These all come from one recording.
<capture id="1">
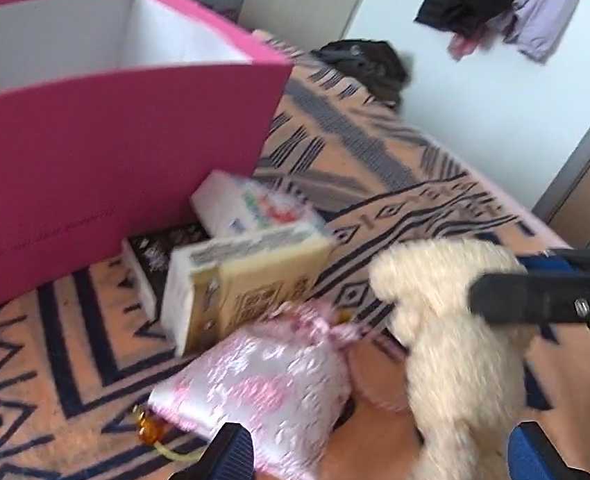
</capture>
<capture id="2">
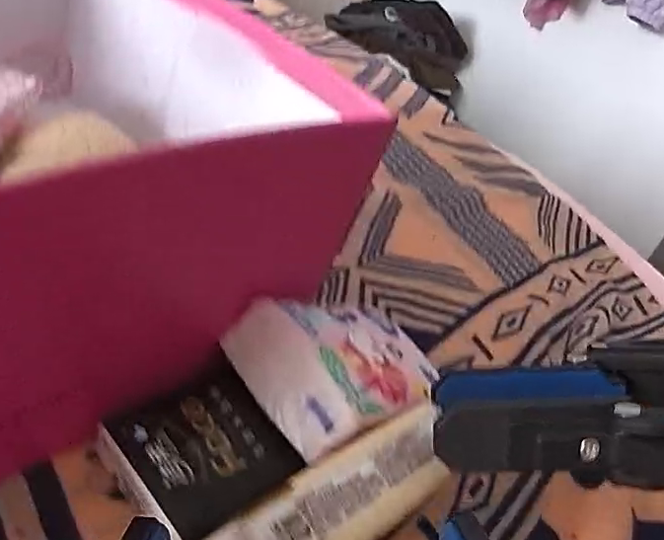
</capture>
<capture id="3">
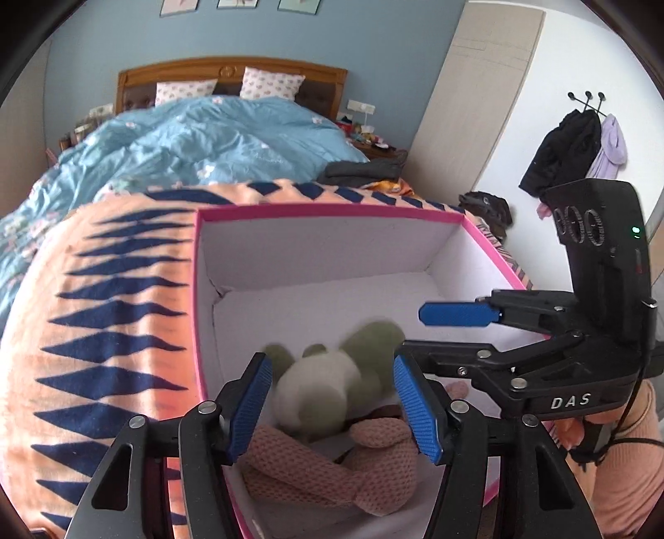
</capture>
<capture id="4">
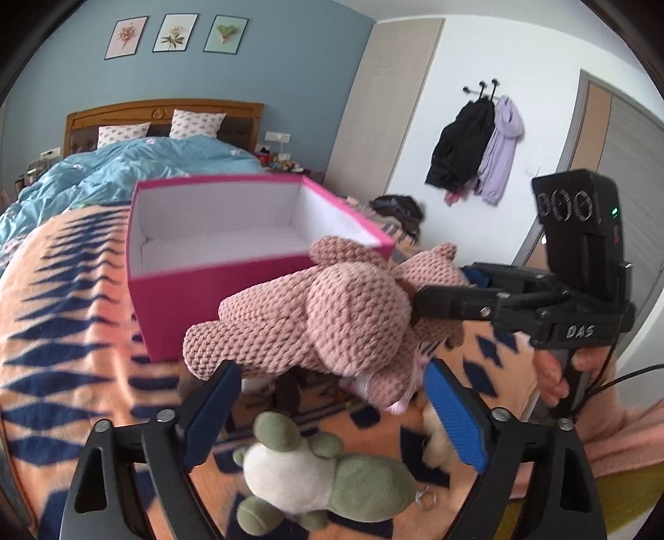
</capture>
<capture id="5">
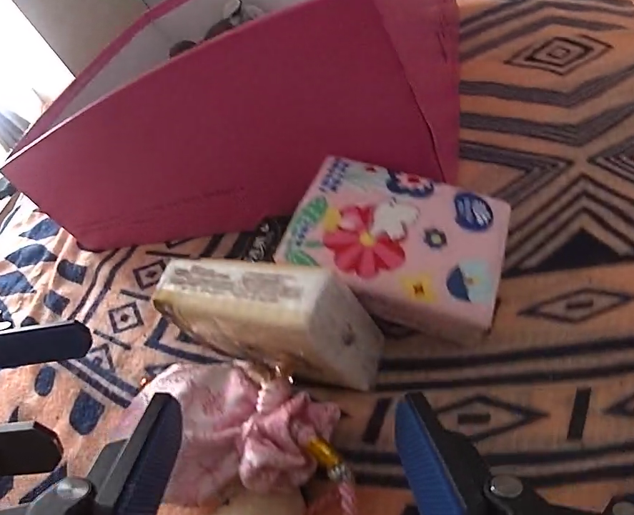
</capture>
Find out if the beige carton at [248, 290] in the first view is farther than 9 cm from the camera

Yep

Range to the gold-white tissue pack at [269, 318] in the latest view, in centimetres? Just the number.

12.7

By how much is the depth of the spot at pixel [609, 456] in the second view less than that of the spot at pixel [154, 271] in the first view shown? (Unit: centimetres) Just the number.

6.5

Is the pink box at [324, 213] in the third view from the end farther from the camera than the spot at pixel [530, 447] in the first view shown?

Yep

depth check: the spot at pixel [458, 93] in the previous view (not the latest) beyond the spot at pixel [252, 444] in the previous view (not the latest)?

Yep

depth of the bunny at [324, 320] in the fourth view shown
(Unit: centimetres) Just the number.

12.2

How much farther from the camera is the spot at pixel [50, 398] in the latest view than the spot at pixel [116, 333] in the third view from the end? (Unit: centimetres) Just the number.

5.7

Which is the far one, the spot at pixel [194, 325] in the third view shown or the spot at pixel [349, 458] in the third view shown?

spot at pixel [349, 458] in the third view shown

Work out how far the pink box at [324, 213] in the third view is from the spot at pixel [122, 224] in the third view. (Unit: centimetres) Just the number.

30.8

